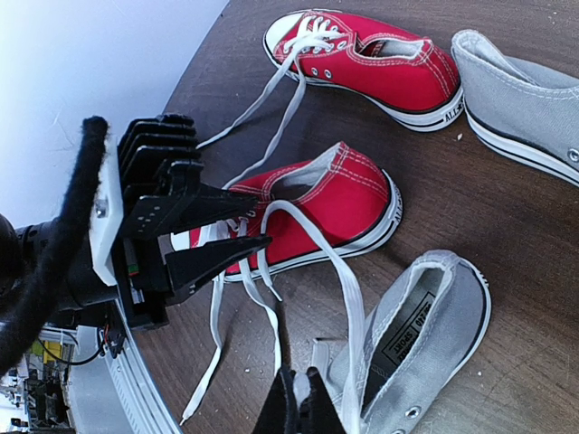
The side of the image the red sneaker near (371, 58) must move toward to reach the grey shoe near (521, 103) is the right.
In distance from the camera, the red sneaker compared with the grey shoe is farther.
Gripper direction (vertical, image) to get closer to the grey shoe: up.
